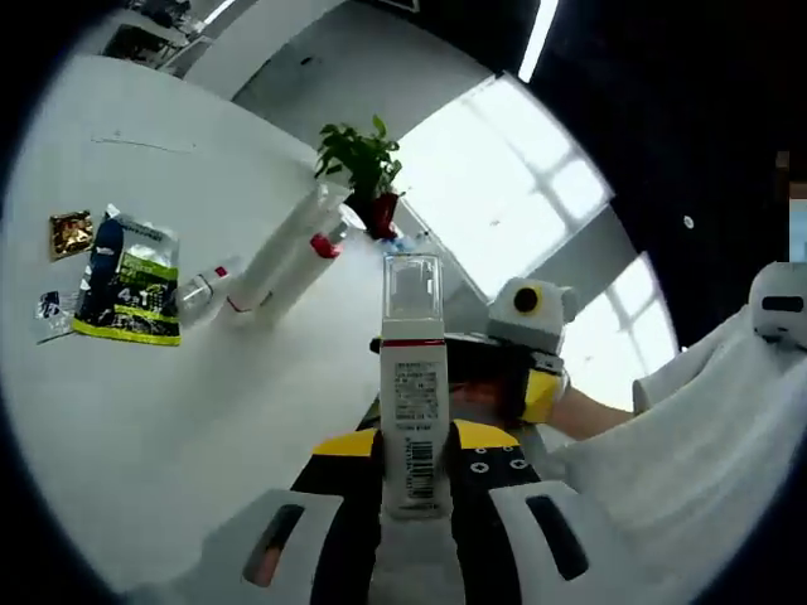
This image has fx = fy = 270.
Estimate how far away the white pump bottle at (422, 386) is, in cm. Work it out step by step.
Real size ≈ 2.9 cm
Endpoints: (379, 388), (447, 386)
Apparent size = √((447 - 379)² + (388 - 386)²) = 68 px
Depth = focal length · real size / apparent size = 270 · 2.9 / 68 = 11.5 cm
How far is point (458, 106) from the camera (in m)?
2.11
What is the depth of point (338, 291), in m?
0.52
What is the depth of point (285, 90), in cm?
215.3
